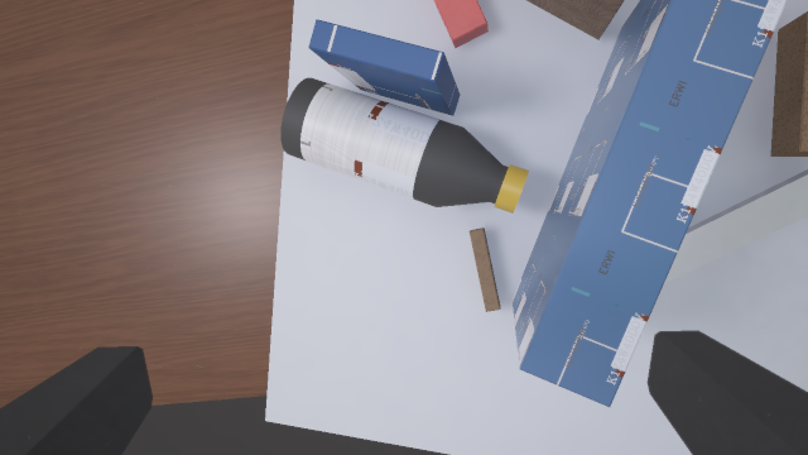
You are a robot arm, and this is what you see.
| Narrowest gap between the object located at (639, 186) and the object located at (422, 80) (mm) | 87 |
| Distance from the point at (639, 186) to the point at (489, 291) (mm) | 166 |
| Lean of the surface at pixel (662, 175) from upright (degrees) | 90 |
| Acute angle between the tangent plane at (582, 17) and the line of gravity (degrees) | 0 |
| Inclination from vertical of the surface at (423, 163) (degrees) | 82 |
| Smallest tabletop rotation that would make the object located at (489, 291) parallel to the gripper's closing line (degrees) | 79 |
